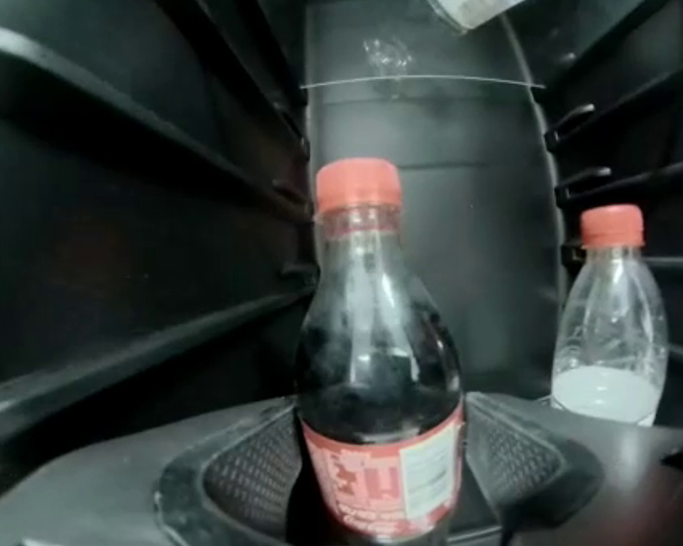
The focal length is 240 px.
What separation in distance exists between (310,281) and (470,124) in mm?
249

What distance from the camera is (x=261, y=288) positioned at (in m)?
0.152

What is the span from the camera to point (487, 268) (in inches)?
9.24

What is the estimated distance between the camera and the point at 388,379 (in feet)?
0.256

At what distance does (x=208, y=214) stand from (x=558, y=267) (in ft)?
1.082

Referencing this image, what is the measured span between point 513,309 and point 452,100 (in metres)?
0.256

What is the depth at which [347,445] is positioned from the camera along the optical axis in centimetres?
7.8

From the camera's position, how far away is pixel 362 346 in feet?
0.274

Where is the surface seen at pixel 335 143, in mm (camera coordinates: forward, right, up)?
(252, -11, 143)

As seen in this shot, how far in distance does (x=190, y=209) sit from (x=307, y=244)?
0.156 meters

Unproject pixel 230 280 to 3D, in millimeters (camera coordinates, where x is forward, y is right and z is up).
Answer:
(121, -57, -4)

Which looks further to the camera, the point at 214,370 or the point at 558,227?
the point at 558,227

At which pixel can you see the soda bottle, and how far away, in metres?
(380, 391), 0.078 metres

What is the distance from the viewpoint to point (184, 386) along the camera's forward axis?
0.077 metres

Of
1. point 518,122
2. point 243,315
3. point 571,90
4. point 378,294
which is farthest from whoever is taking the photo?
point 518,122

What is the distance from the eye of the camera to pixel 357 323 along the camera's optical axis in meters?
0.087

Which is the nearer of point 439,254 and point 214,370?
point 214,370

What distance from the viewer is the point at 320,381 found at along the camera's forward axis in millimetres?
90

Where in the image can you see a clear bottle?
(609,326)
